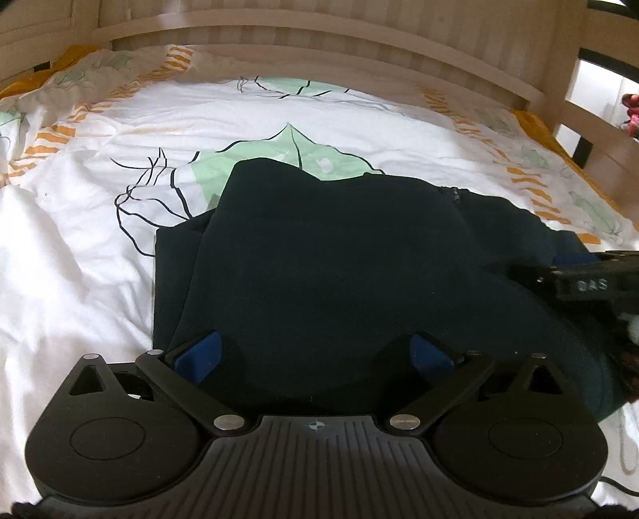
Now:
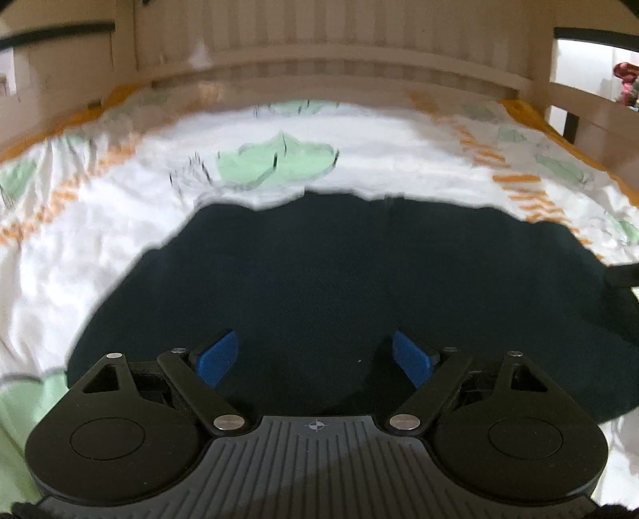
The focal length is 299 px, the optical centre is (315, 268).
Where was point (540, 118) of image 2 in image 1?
[551, 136]
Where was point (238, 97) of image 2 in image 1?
[215, 65]
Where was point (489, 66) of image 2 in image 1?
[503, 70]
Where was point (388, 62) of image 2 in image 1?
[397, 47]
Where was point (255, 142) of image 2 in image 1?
[249, 135]
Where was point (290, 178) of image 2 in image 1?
hidden
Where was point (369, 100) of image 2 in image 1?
[378, 89]
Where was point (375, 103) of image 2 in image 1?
[386, 94]
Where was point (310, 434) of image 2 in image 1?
on the gripper
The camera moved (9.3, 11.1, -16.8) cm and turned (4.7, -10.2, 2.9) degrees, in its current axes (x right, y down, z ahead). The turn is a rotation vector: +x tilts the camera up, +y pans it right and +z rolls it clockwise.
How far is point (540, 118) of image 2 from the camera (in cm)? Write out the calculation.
Match in image 1: (551, 136)
Lens distortion: too large to triangulate
Estimated depth ≈ 80.1 cm
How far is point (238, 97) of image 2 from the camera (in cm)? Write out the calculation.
Match in image 1: (215, 65)
Lens distortion: too large to triangulate
Estimated depth ≈ 95.8 cm
